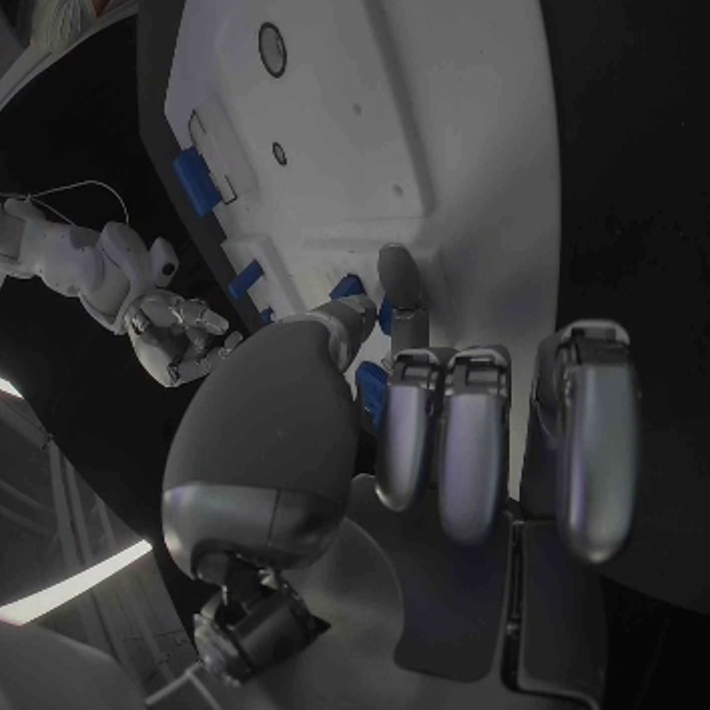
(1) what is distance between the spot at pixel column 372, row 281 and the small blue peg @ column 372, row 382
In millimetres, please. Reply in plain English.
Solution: Approximately 97 mm.
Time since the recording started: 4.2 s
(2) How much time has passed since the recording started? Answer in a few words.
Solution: 4.2 seconds
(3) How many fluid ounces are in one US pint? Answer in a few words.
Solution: 16 US fluid ounces
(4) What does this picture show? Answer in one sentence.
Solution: A close-up of a grey robotic hand reaching towards a pale board with blue pieces on it, with another robot arm and hand off to the left.
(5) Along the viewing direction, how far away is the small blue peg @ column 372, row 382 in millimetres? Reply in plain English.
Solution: The camera is 233 mm from the small blue peg @ column 372, row 382.
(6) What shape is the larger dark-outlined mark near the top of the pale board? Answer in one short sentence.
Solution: It is an oval.
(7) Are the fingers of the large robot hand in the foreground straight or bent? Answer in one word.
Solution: Bent
